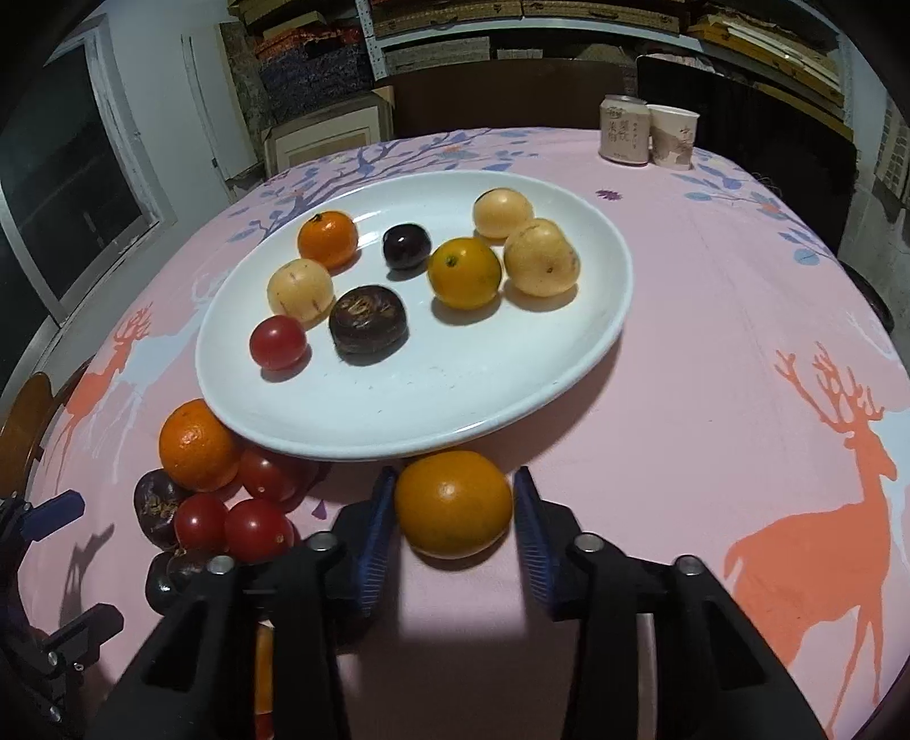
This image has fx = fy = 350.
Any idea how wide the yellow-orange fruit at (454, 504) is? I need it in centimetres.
I'd say 3.7 centimetres.
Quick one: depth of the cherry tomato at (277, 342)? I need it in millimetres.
Its depth is about 161 millimetres.
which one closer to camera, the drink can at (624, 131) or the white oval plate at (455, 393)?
The white oval plate, it seems.
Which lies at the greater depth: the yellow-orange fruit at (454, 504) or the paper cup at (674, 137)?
The paper cup is more distant.
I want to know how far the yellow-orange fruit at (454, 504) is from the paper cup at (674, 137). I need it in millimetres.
It comes to 475 millimetres.
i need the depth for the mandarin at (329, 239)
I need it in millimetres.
Roughly 208 millimetres from the viewpoint.
